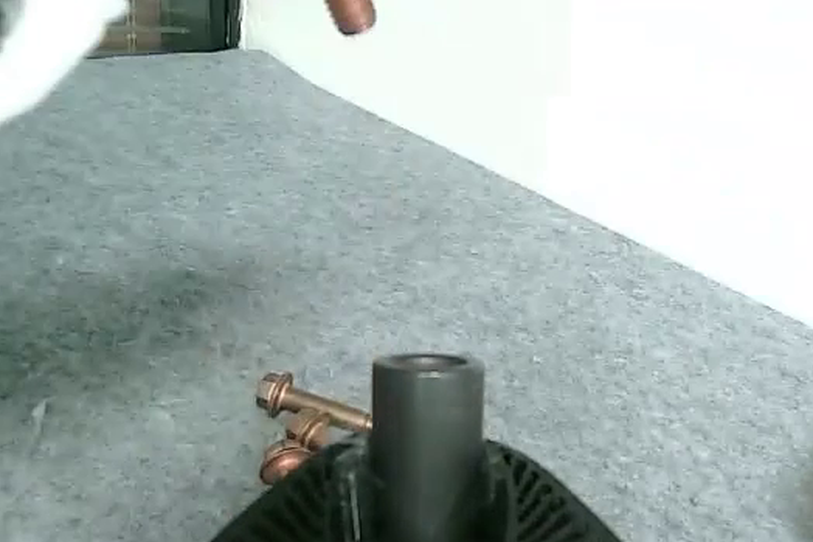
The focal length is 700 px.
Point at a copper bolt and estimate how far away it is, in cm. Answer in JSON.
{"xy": [280, 396], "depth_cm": 28.9}
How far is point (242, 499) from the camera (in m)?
0.256
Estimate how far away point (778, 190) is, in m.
0.437
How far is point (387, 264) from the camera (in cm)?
41.3
